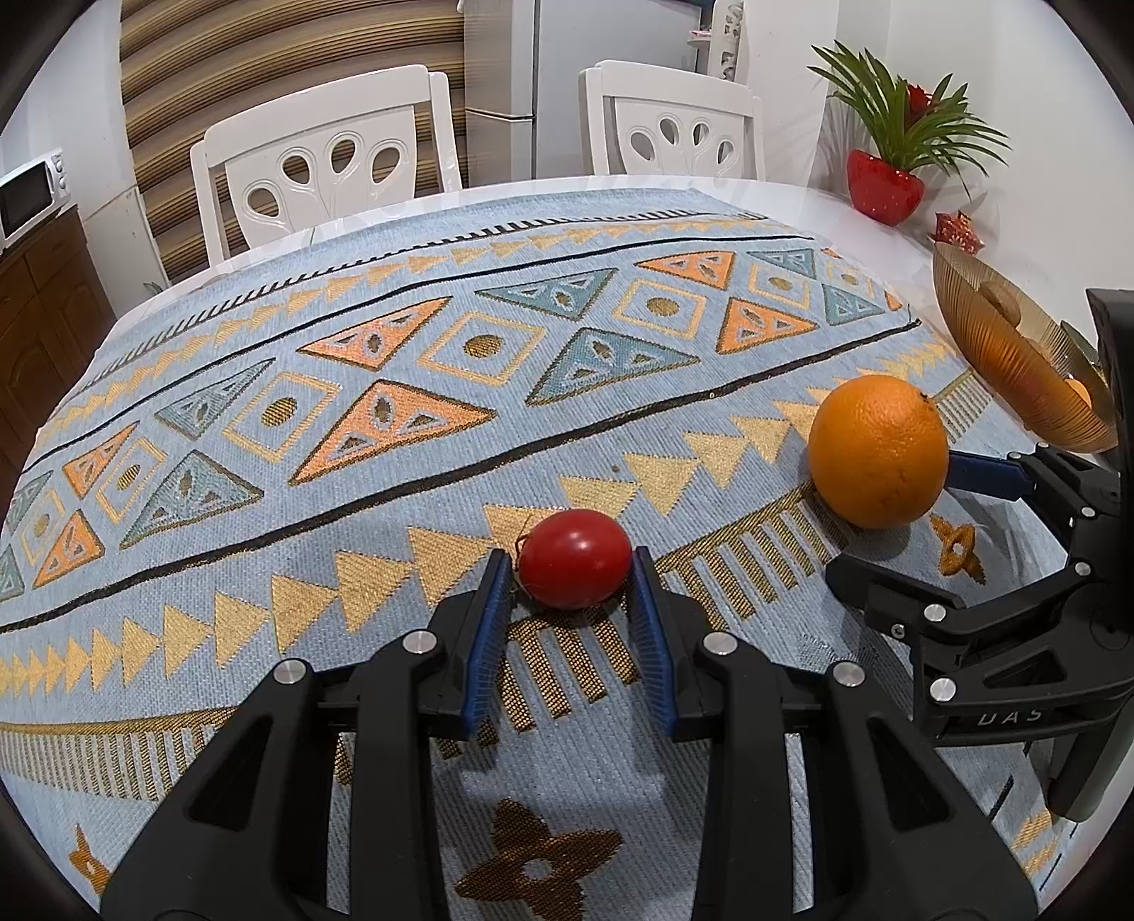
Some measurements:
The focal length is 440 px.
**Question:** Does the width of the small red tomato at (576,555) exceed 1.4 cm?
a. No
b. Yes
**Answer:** b

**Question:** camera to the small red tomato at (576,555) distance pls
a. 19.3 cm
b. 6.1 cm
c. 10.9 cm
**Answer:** c

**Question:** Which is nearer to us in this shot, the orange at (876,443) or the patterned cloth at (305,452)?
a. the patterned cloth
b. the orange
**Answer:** b

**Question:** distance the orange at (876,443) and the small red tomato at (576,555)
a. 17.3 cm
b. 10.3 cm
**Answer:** b

